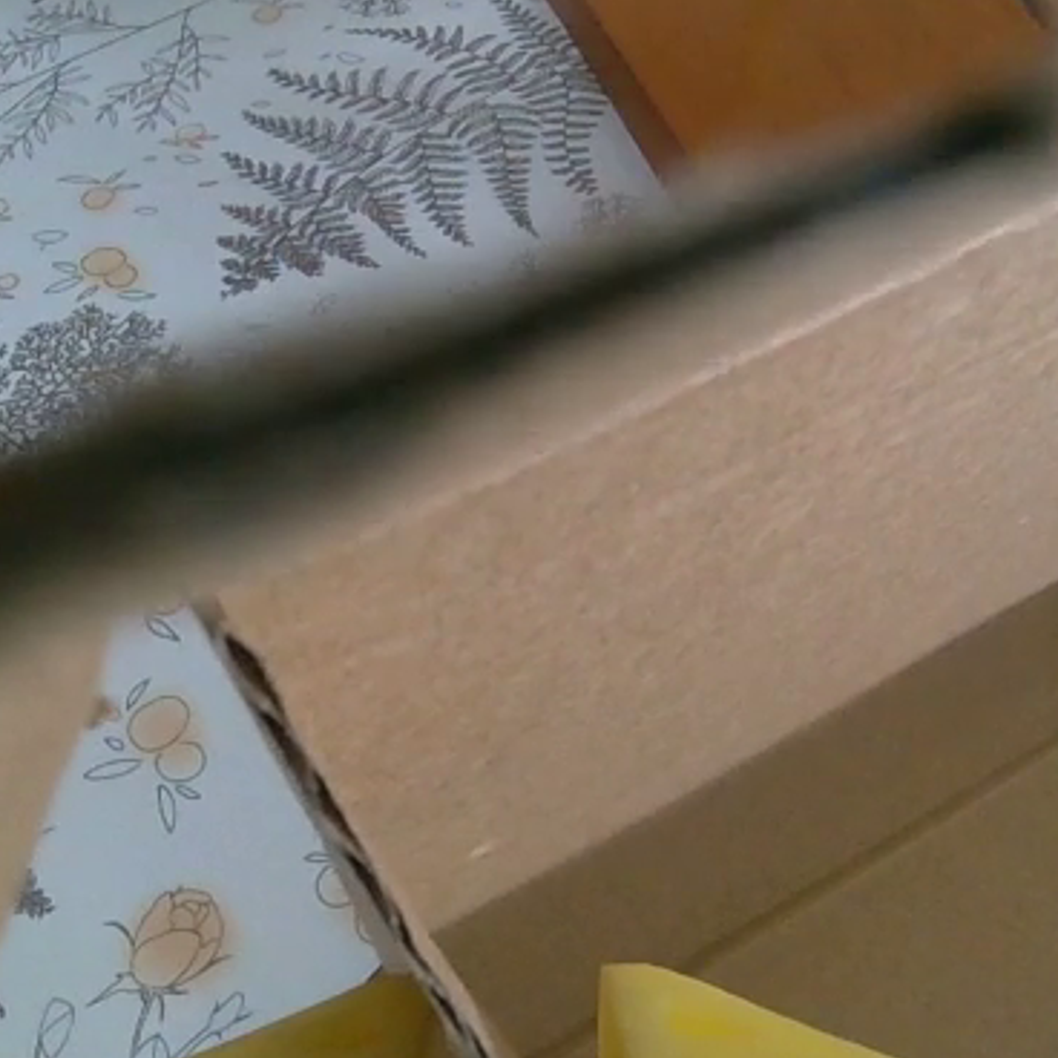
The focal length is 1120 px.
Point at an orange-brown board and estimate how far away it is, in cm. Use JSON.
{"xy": [717, 67], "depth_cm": 30.5}
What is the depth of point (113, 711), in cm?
23.0
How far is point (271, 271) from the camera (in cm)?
28.9
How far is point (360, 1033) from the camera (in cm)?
7.9
